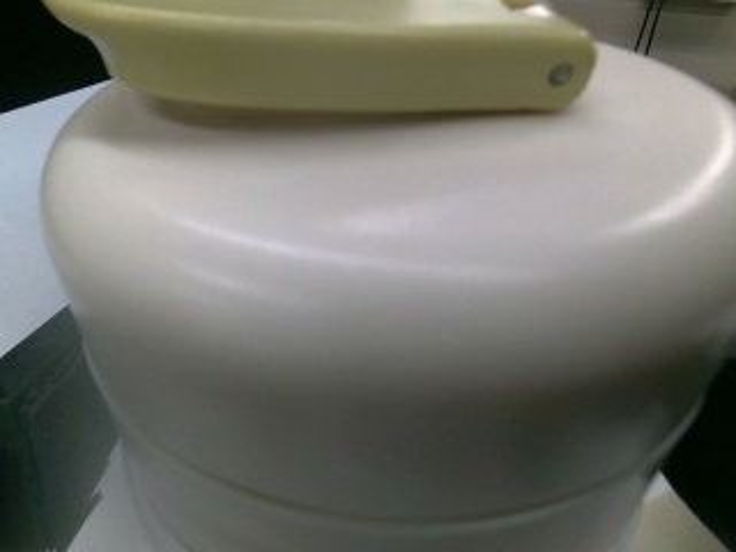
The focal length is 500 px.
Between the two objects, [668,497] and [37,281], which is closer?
[668,497]

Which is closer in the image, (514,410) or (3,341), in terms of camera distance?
(514,410)

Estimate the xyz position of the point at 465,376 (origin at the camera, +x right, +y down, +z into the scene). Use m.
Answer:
(0.008, 0.009, 0.044)

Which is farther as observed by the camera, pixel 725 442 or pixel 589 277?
pixel 725 442

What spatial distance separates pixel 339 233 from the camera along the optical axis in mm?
47

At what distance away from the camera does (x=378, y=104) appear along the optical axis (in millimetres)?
58

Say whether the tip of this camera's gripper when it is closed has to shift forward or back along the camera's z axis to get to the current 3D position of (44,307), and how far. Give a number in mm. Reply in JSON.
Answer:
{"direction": "forward", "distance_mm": 78}

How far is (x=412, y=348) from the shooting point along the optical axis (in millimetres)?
44

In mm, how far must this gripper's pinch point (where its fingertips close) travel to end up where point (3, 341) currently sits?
151

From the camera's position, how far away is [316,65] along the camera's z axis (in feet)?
0.176

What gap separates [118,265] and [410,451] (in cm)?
3.4

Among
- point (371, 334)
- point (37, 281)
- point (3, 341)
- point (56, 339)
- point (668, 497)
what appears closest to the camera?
point (371, 334)

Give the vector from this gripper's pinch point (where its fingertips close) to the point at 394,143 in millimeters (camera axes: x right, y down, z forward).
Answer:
(5, -21, -55)

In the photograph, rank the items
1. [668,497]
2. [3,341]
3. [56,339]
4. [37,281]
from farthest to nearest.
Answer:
[37,281], [3,341], [668,497], [56,339]

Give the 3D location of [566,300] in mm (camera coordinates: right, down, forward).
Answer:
(17, 2, 46)

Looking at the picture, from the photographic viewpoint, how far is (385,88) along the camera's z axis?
57 mm

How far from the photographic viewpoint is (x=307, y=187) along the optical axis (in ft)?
0.166

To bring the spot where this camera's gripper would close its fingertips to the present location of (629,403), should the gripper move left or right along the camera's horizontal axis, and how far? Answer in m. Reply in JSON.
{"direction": "right", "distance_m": 0.028}

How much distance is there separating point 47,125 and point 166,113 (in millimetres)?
356

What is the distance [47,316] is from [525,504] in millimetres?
195

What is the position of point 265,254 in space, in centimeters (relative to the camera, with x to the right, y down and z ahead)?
(-0.9, -0.2, 4.5)

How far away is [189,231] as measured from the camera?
4.7 centimetres

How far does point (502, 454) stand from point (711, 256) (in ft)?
0.091

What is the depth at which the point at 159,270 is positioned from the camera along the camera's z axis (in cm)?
4.6

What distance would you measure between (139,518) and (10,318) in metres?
0.113

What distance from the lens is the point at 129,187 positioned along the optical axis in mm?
51
